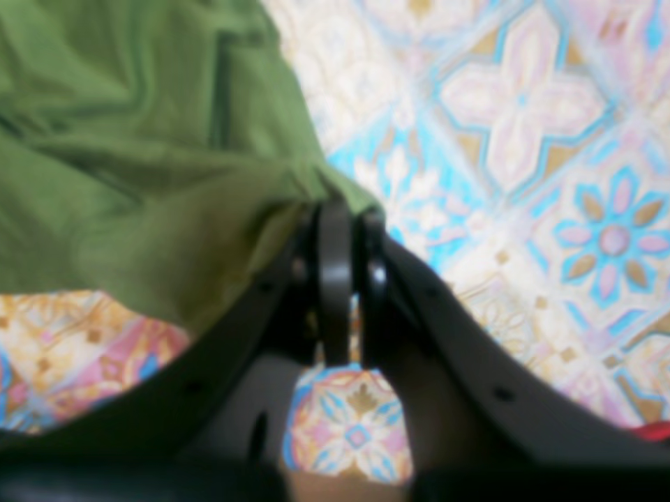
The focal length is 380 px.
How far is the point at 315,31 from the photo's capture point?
0.658 ft

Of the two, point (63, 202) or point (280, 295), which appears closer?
point (280, 295)

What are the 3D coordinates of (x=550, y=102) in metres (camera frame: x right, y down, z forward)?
(0.113, -0.078, 0.197)

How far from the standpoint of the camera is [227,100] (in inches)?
7.16

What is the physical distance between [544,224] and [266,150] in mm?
150

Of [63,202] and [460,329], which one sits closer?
[460,329]

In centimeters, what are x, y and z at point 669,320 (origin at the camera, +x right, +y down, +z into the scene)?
(18.3, 3.8, 20.2)

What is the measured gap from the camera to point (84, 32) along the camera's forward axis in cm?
18.8

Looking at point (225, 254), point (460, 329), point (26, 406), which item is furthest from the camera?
point (26, 406)

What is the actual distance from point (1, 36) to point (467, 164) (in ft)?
0.795

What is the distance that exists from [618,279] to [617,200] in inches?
1.67

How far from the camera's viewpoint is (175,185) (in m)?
0.187

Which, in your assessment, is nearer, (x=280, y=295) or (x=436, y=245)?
(x=280, y=295)

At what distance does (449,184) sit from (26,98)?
218 millimetres

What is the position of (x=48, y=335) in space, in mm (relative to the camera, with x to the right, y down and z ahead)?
(-164, 48, 222)

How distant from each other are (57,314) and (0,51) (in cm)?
13.7

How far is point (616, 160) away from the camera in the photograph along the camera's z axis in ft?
0.646

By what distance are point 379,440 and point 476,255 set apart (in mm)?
118

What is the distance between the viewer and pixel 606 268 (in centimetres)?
20.2

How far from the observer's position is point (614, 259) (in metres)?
0.201

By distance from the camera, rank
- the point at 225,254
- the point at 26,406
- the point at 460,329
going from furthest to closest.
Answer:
the point at 26,406, the point at 225,254, the point at 460,329

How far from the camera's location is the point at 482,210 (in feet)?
0.666

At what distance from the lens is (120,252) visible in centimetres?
18.9
